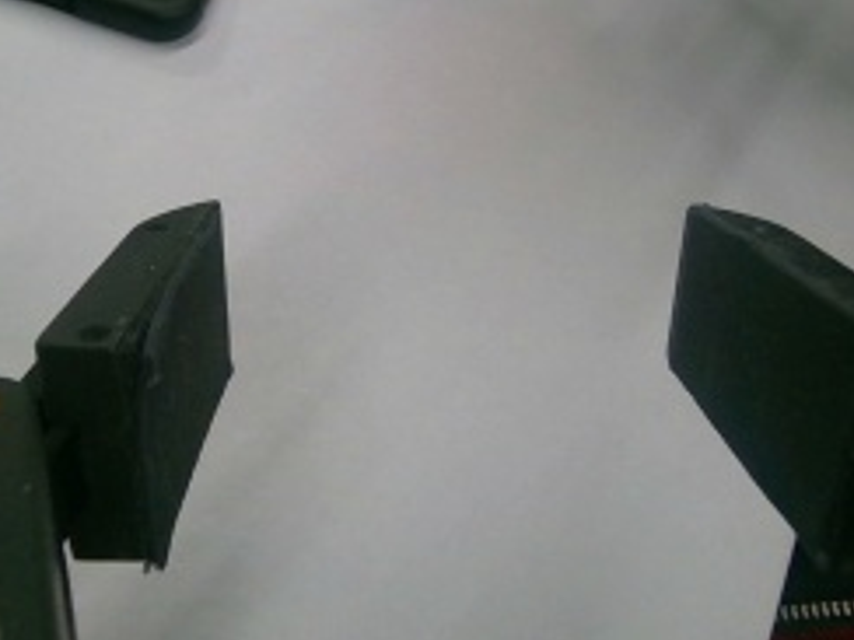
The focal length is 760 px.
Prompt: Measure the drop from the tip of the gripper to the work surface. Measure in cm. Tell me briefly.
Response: To bring its tips level with the work surface, the hand must descend 7.0cm.

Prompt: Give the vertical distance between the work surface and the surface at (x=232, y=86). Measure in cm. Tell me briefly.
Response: Measured up from the work surface, the surface at (x=232, y=86) is at 0.0cm.

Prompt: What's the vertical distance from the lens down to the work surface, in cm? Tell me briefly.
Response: The camera is 15.7cm above the work surface.

